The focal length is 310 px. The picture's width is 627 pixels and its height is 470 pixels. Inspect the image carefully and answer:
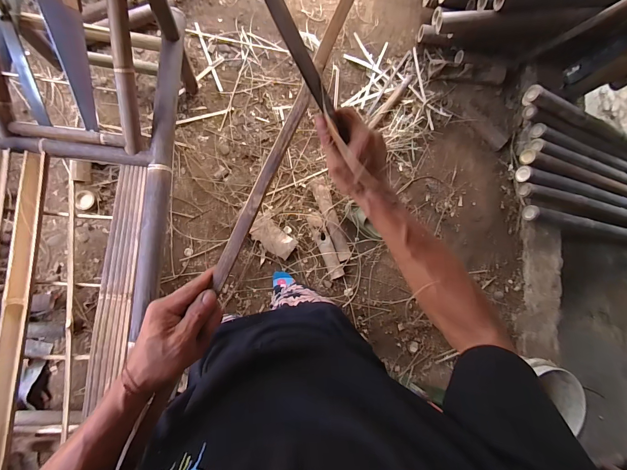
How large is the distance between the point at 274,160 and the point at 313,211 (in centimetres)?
106.5

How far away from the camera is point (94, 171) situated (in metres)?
1.272

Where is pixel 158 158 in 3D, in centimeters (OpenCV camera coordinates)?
(-51.2, -25.1, 102.0)

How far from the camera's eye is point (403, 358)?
4.686 feet

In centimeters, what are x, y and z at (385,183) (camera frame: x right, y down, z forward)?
(9.0, -6.5, 38.8)

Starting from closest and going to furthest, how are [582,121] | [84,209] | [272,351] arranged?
[272,351] → [84,209] → [582,121]

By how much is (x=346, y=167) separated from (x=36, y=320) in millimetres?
1384

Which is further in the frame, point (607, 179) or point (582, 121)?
point (607, 179)

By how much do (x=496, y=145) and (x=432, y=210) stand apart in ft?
1.572

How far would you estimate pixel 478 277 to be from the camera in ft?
4.964

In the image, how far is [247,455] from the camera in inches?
10.93

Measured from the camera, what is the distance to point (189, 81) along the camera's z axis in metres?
1.338

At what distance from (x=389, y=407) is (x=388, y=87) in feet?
4.980

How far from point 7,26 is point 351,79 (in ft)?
4.056

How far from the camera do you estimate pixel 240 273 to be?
1328mm

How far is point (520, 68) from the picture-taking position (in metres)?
1.573

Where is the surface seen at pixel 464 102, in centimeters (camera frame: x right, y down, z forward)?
(76.5, -67.3, 157.2)

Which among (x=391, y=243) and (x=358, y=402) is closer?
(x=358, y=402)

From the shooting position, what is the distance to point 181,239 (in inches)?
52.23

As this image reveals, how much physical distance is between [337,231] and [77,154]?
981mm

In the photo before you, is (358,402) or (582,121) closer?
(358,402)

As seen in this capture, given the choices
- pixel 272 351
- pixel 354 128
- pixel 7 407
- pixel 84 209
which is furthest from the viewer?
pixel 84 209

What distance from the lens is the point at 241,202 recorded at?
137.2 centimetres
